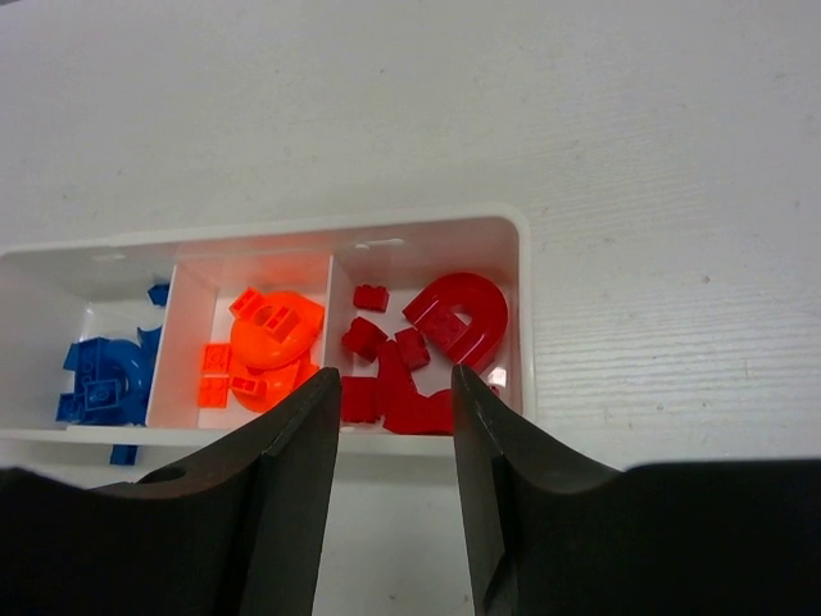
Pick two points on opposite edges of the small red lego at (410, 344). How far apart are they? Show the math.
True size ≈ 2.0 cm
Endpoints: (405, 329), (419, 367)
Size in the image = √((419 − 405)² + (367 − 329)²) = 40 px
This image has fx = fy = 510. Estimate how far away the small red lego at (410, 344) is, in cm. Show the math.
Distance from the camera = focal length × true size ÷ size in the image = 510 × 2.0 ÷ 40 = 25.5 cm
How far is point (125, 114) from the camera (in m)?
0.362
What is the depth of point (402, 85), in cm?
30.9
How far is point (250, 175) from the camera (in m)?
0.317
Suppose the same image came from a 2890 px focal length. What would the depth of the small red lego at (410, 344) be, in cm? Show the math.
Distance from the camera = focal length × true size ÷ size in the image = 2890 × 2.0 ÷ 40 = 144.5 cm
